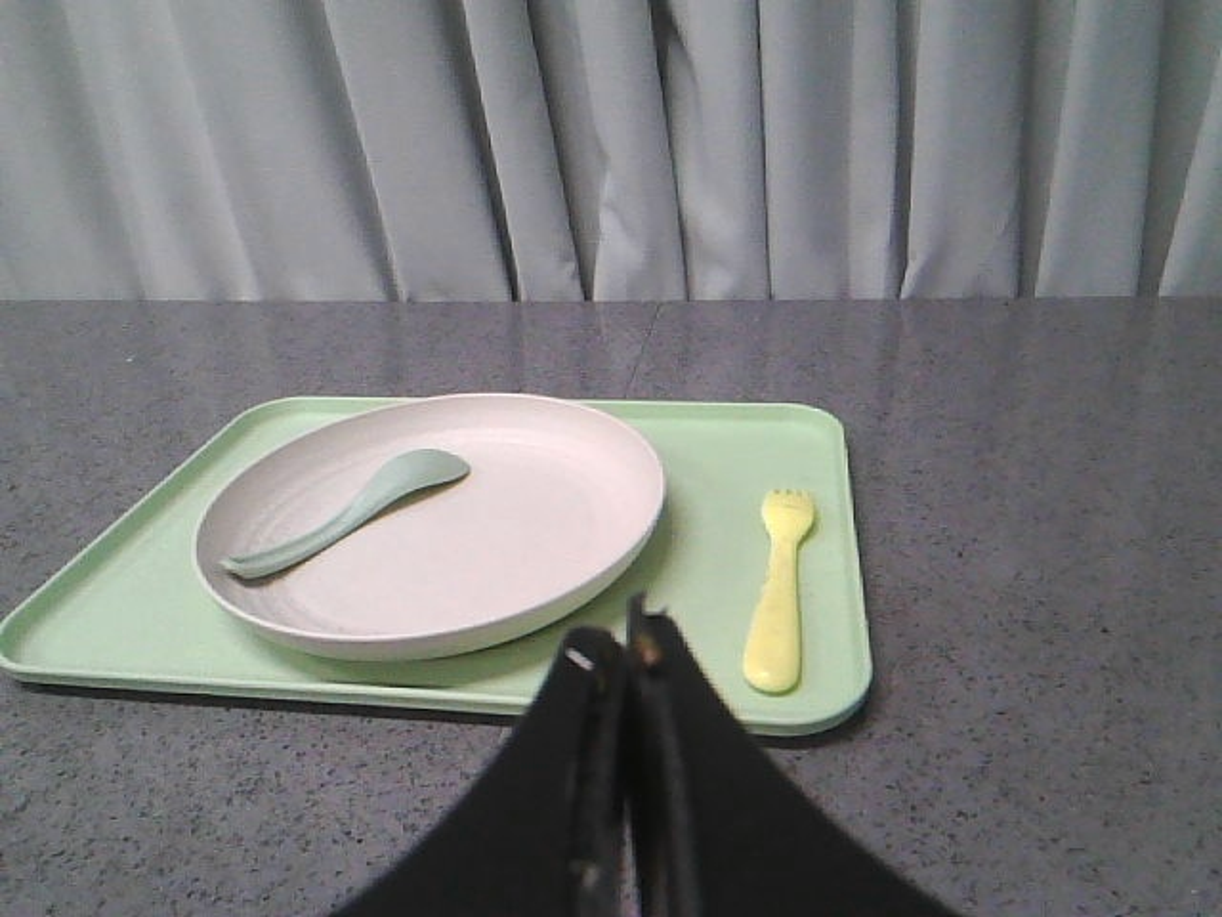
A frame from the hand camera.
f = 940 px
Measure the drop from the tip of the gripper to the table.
The tips are 0.180 meters up.
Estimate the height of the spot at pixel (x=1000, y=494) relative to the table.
It's 0.000 meters up.
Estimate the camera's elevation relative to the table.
The camera is at 0.262 meters.
